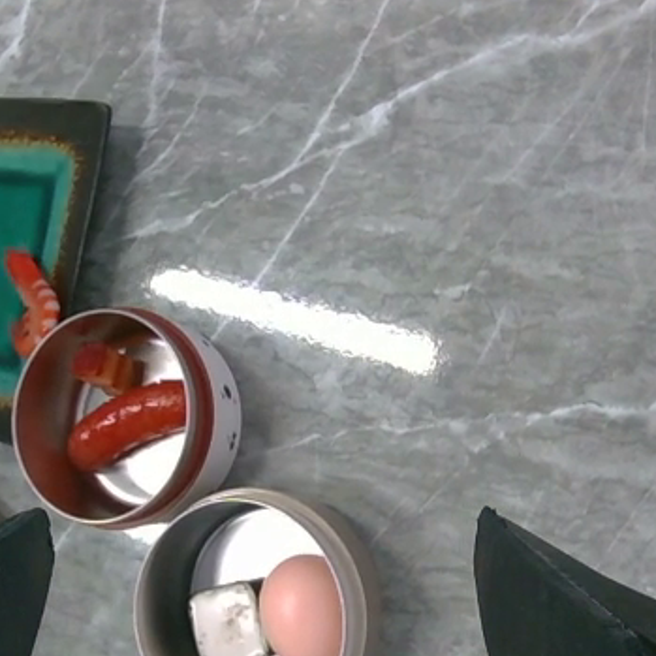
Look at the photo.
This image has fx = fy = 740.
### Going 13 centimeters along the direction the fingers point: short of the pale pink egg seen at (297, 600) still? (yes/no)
No.

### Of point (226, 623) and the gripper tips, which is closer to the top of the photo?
The gripper tips are nearer the top of the photo than point (226, 623).

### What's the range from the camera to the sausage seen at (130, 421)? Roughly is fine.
The camera is 39 centimeters from the sausage seen at (130, 421).

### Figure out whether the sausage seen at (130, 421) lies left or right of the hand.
Going by the photo, left.

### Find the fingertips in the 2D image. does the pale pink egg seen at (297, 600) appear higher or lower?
The pale pink egg seen at (297, 600) is lower in the 2D image.

